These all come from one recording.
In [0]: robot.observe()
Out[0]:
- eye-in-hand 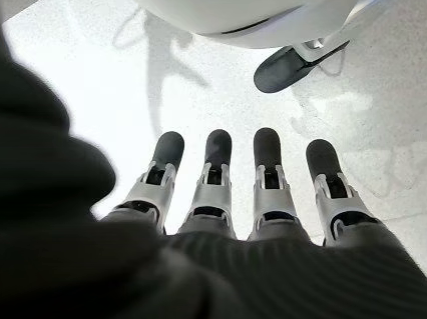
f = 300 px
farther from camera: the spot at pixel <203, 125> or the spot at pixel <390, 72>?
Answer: spot at pixel <203, 125>
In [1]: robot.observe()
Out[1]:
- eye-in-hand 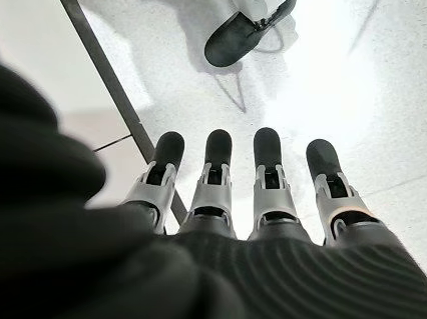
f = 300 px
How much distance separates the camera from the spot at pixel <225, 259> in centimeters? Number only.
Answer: 6.5
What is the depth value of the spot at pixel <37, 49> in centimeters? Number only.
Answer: 38.6
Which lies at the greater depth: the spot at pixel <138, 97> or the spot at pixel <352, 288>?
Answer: spot at pixel <138, 97>
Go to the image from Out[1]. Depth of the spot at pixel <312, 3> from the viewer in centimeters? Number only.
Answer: 48.7
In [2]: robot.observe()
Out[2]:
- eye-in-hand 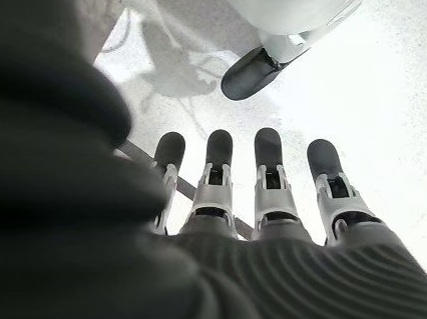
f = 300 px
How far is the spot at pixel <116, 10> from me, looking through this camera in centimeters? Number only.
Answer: 53.8
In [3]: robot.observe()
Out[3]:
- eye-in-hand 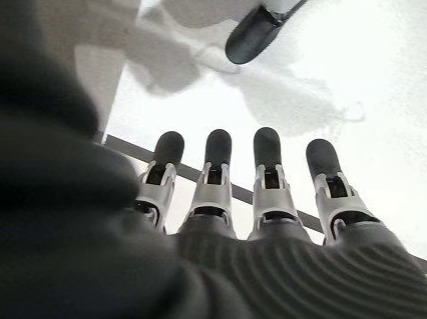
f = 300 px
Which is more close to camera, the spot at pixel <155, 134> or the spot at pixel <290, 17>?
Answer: spot at pixel <290, 17>
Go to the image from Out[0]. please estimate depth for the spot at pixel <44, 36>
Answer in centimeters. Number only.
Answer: 69.6
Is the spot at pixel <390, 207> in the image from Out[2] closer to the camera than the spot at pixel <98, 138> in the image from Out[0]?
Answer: Yes
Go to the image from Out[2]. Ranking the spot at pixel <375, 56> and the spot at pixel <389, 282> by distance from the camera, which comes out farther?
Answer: spot at pixel <375, 56>
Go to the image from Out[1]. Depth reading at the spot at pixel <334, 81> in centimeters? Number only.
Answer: 51.2
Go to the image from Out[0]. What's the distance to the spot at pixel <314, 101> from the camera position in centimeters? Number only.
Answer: 56.4
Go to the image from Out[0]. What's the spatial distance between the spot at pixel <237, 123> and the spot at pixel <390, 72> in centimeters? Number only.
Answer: 28.9
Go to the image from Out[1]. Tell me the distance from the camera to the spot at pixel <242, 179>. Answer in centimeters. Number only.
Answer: 58.4
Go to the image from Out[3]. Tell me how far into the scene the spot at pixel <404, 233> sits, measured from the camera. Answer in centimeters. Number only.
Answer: 60.8
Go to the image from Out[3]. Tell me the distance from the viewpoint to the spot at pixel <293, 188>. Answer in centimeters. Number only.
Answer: 61.4
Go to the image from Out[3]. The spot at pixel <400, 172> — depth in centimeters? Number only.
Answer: 57.2
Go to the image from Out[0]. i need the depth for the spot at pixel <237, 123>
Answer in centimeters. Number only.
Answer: 62.3
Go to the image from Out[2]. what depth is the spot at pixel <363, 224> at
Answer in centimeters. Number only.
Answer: 9.0
